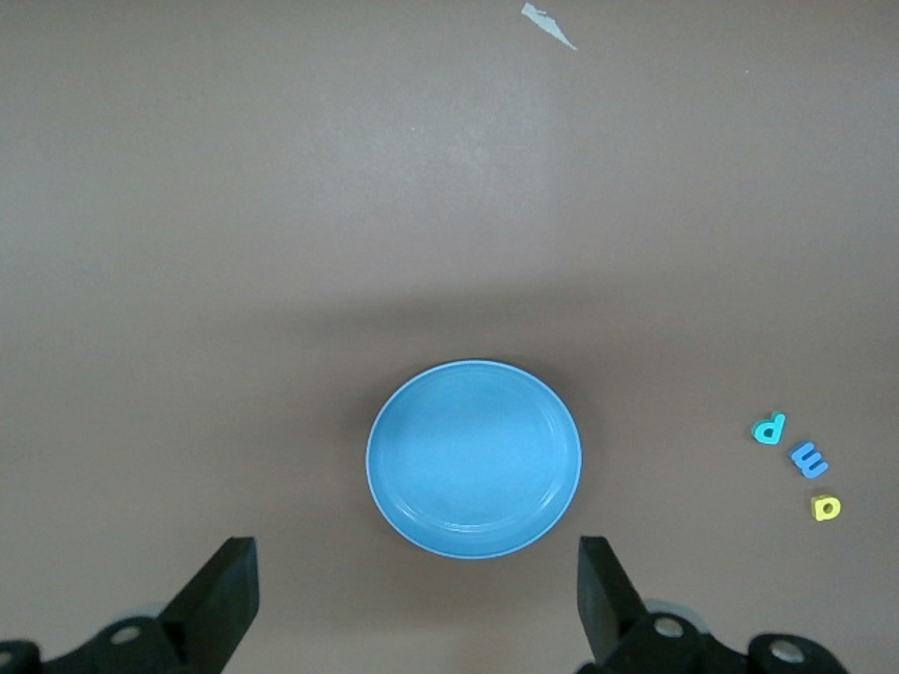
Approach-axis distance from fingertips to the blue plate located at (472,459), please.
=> 13.8 in
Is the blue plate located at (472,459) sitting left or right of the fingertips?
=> right
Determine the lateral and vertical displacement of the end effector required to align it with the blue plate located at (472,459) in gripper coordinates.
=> 1.1 in right / 3.1 in down
